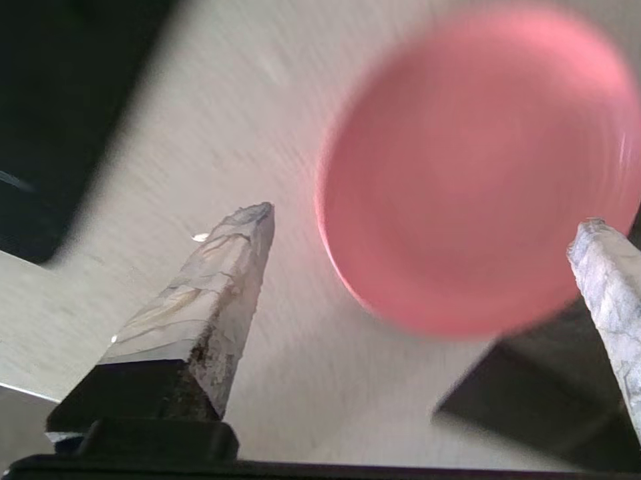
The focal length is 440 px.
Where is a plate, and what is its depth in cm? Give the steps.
Position in the image: (482, 167)
Edge pixels: (369, 310), (598, 32)
Apparent size = √((598 - 369)² + (310 - 32)²) = 360 px
Actual size ≈ 22.0 cm
Distance from the camera = focal length × actual size / apparent size = 440 × 22.0 / 360 = 26.9 cm
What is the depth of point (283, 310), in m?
0.299
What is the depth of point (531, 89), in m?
0.267
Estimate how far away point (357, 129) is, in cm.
25.5
